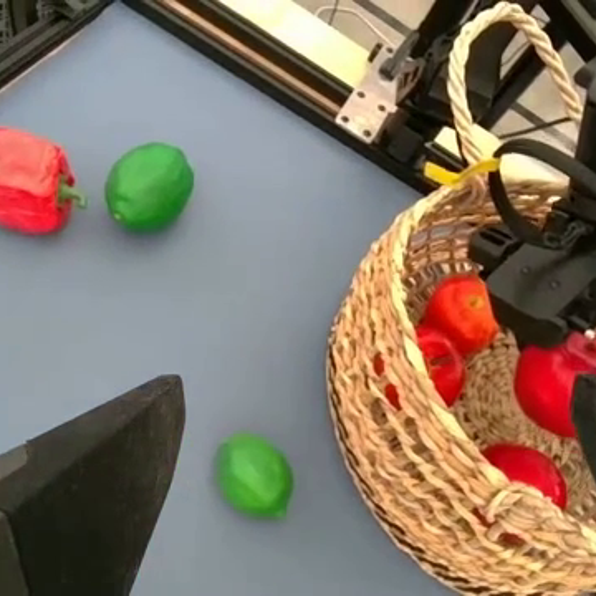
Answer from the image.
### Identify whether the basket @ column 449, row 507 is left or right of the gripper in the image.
right

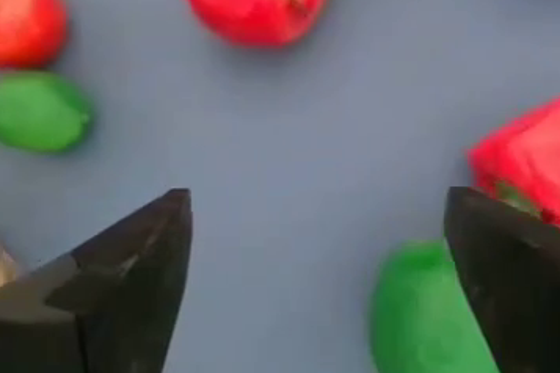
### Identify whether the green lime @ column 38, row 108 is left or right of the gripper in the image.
left

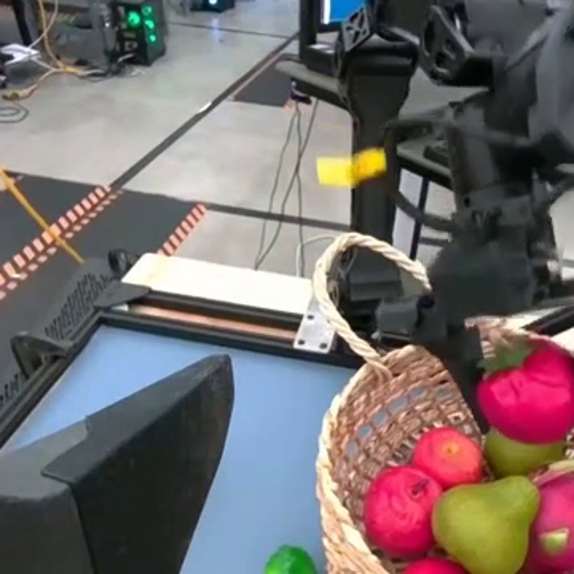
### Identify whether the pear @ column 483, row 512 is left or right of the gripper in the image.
right

